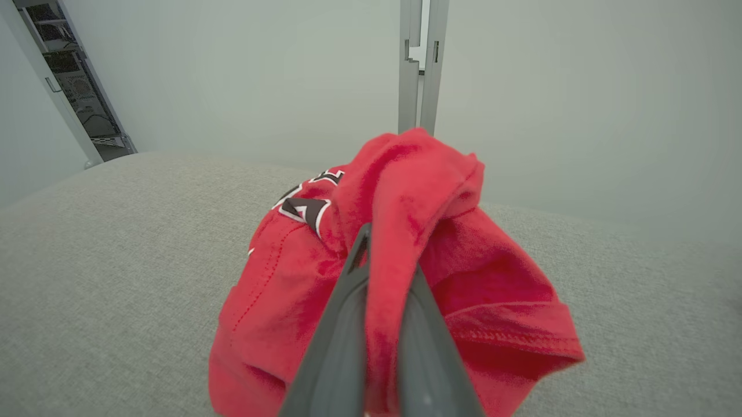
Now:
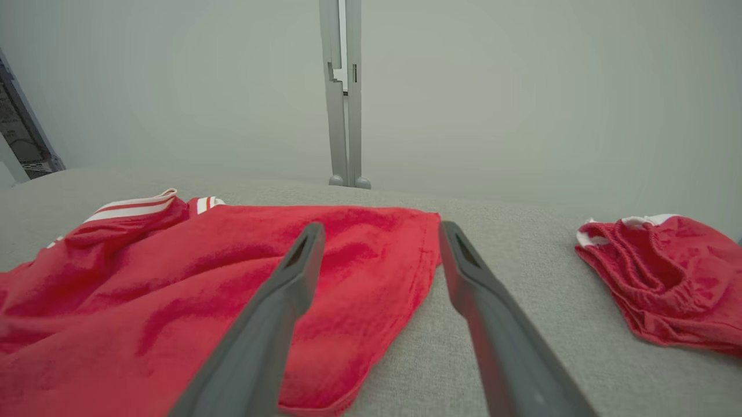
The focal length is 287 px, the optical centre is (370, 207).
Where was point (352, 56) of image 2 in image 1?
[434, 32]
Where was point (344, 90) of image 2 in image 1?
[420, 69]
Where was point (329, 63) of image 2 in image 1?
[406, 41]
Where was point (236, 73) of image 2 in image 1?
[301, 52]
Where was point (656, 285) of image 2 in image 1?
out of view
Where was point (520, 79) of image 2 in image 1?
[651, 62]
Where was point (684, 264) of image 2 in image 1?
out of view
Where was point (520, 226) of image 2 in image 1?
[675, 272]
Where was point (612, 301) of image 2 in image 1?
out of view
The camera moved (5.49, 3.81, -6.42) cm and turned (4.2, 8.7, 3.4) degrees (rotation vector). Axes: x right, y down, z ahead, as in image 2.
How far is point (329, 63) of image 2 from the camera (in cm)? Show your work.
Same point in image 1: (406, 41)
Lens distortion: small
Without the rotation = (406, 41) rotated by (-4.2, -8.7, -3.4) degrees = (353, 68)
Parallax in x = 353 - 329 = 24 px
Pixels from centre = 353 - 370 = -17 px
Depth = (focal length * move right - pixels from centre * move ahead) / parallax = (287 * 5.49 - (-17) * (-6.42)) / 24 = (1575.63 - 109.14) / 24 = 1466.49 / 24 = 61.1 cm
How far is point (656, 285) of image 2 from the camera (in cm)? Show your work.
Same point in image 1: out of view, so can't triangulate
Depth by eye: about 21.7 cm
